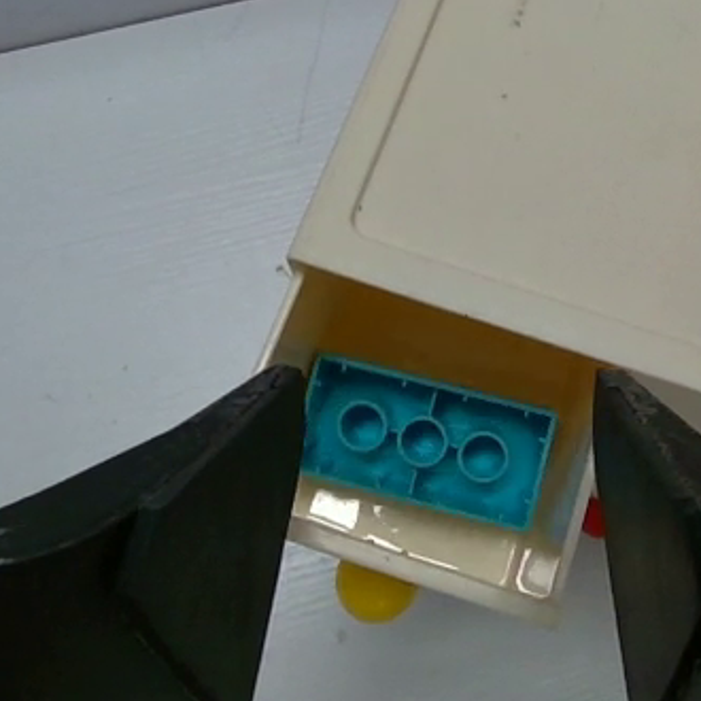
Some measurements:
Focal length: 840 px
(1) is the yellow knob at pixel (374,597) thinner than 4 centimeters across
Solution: yes
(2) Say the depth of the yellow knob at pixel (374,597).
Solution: 18.9 centimeters
